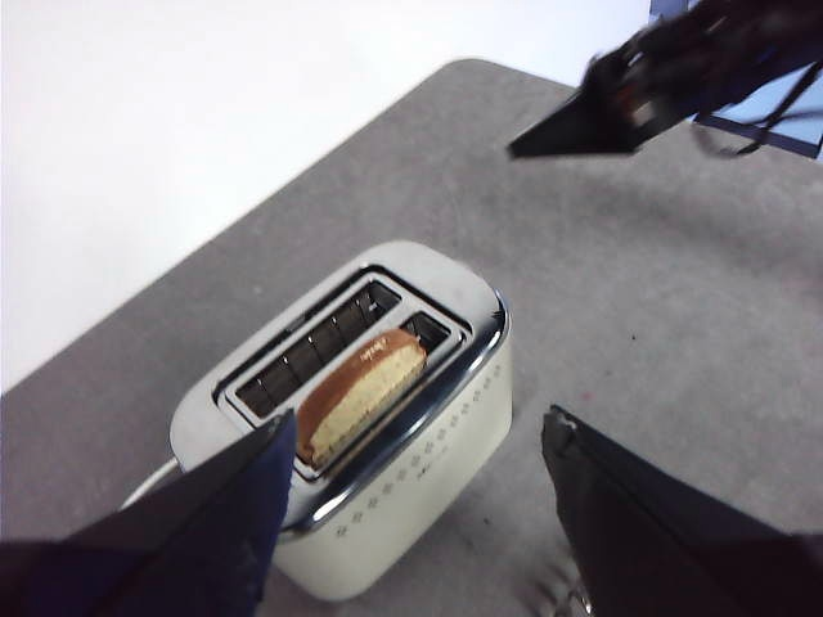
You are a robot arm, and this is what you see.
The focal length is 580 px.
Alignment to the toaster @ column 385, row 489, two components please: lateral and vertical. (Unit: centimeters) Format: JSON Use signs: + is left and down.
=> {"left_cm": 2.5, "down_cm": 18.3}
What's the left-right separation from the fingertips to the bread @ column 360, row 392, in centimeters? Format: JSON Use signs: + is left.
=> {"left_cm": 3.9}
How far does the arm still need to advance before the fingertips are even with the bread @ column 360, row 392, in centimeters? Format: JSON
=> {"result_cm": 21.6}
